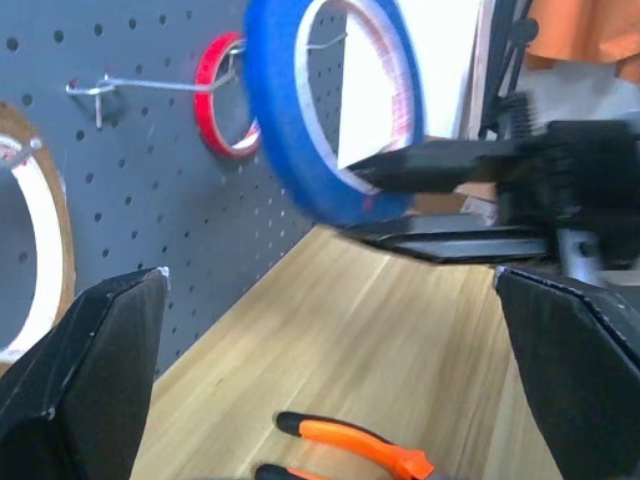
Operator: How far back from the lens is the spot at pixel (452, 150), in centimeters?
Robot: 19.5
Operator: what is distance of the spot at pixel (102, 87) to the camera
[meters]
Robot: 0.257
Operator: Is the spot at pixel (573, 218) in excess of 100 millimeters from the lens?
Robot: yes
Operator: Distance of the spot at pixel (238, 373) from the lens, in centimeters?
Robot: 37.1
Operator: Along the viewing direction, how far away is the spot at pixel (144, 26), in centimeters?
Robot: 27.6
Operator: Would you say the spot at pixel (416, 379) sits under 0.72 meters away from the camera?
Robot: yes
